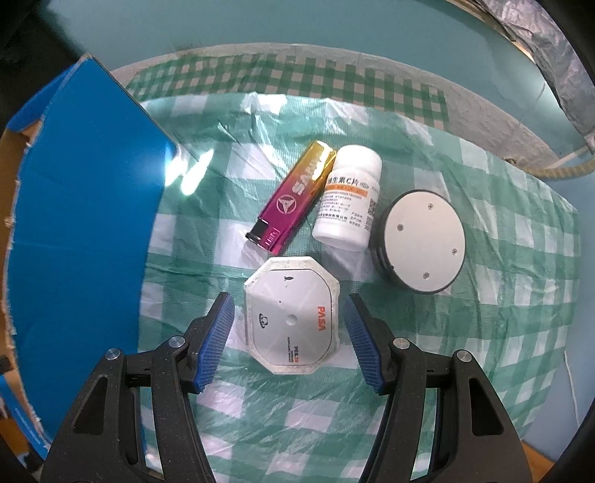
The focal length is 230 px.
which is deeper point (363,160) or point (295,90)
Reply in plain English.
Looks like point (295,90).
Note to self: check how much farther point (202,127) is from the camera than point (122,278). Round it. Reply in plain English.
4cm more distance.
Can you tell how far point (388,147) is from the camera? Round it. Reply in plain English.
About 14cm from the camera.
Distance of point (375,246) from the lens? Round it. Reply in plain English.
It's 14cm away.
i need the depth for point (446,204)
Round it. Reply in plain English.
11cm, roughly.
